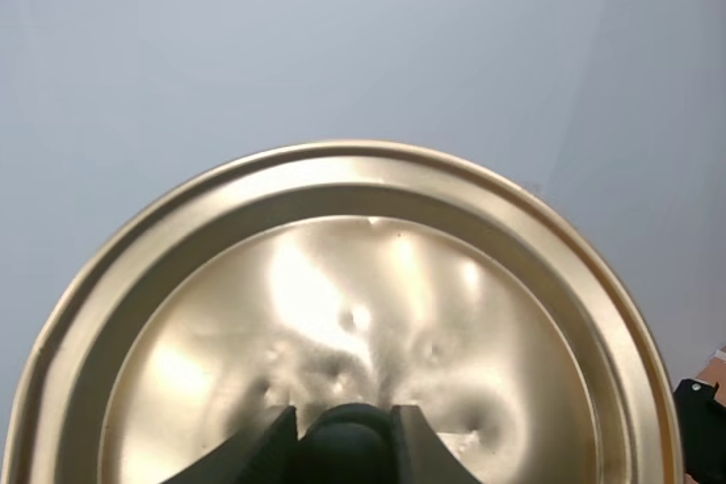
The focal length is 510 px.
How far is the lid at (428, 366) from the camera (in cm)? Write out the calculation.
True span: about 15.8 cm
Opposite edges: (44, 327), (670, 392)
Span in the image = sqrt((670 - 44)^2 + (392 - 327)^2) = 629 px
Distance from the camera = focal length * true span / span in the image = 510 * 15.8 / 629 = 12.8 cm
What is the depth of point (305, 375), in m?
0.138
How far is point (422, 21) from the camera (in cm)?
43.5
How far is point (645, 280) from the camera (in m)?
0.610
